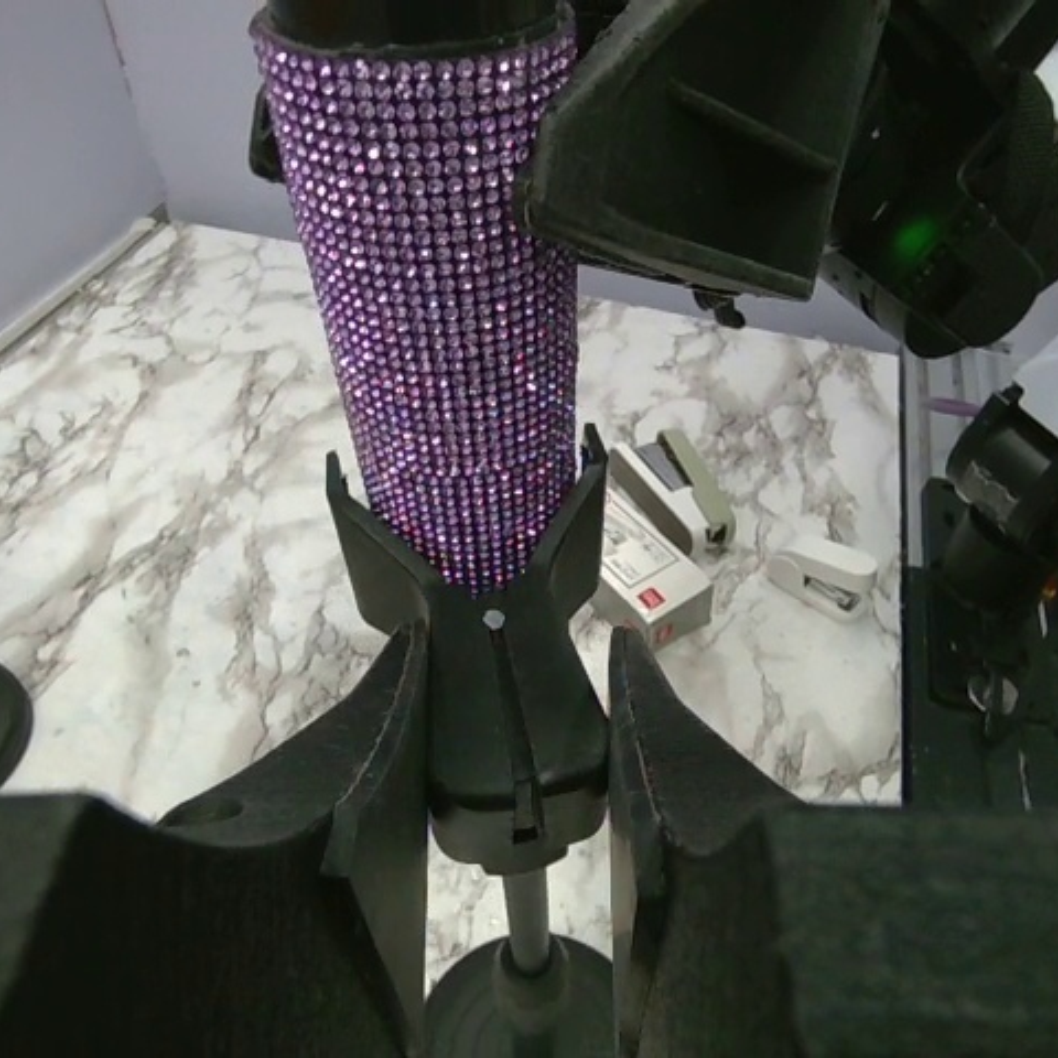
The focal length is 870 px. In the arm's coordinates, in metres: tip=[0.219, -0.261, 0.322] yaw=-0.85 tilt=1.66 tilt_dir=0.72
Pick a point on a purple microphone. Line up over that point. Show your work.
Purple microphone: pixel (406, 104)
Spot straight below the gripper: (528, 649)
Gap right in the picture ≈ -0.015 m
Gap up in the picture ≈ 0.017 m
Picture right, in the arm's axes = (cos(yaw), sin(yaw)) = (cos(-0.85), sin(-0.85)) = (0.660, -0.751)
Picture up, in the arm's axes = (-sin(yaw), cos(yaw)) = (0.751, 0.660)
Move = gap right * picture right + gap up * picture up = -0.015 * (0.660, -0.751) + 0.017 * (0.751, 0.660) = (0.003, 0.022) m
Goal = tip + move = (0.219, -0.261) + (0.003, 0.022) = (0.222, -0.239) m
Length of the move = sqrt(0.003^2 + 0.022^2) = 0.022 m
Lined up already (within 0.02 m)? 0.022 >= 0.02, so no
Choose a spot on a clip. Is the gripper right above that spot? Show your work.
Clip: pixel (827, 574)
Spot straight below the gripper: (528, 649)
Gap right in the picture ≈ 0.178 m
Gap up in the picture ≈ 0.272 m
Picture right, in the arm's axes = (cos(yaw), sin(yaw)) = (cos(-0.85), sin(-0.85)) = (0.660, -0.751)
Picture up, in the arm's axes = (-sin(yaw), cos(yaw)) = (0.751, 0.660)
Move = gap right * picture right + gap up * picture up = 0.178 * (0.660, -0.751) + 0.272 * (0.751, 0.660) = (0.322, 0.046) m
Goal = tip + move = (0.219, -0.261) + (0.322, 0.046) = (0.541, -0.215) m
Length of the move = sqrt(0.322^2 + 0.046^2) = 0.325 m
Lined up (within 0.02 m)? 0.325 >= 0.02, so no
